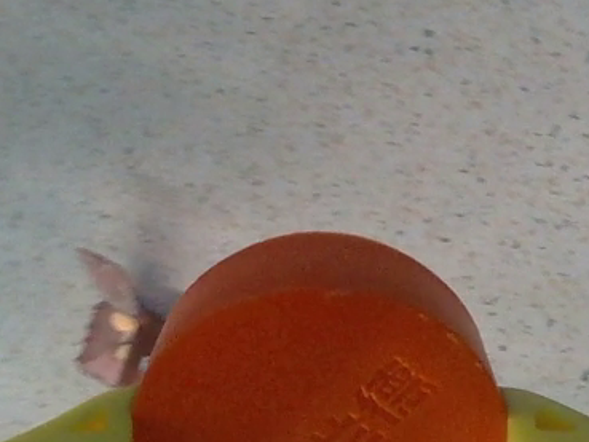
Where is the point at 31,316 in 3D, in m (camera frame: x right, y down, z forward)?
(-0.152, 0.055, 0.367)

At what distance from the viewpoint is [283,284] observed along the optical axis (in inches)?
3.07

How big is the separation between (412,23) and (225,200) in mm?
127

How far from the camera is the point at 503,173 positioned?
27.2 centimetres

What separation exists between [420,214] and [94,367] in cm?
18.3

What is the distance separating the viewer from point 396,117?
0.291 metres

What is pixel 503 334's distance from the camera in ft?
0.887

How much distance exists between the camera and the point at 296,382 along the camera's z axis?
0.260ft

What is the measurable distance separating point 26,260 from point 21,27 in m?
0.141

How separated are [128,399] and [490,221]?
217 millimetres

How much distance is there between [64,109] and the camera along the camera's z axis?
0.363 meters

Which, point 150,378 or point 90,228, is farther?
point 90,228

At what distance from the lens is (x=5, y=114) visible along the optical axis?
0.380 m

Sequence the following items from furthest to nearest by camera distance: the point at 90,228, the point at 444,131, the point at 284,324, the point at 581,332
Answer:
the point at 90,228 → the point at 444,131 → the point at 581,332 → the point at 284,324

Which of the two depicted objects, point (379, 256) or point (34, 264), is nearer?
point (379, 256)

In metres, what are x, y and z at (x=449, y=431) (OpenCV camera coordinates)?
(0.020, 0.027, 0.080)

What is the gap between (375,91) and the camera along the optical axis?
0.967ft

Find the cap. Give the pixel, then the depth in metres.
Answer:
(321, 423), 0.081 metres
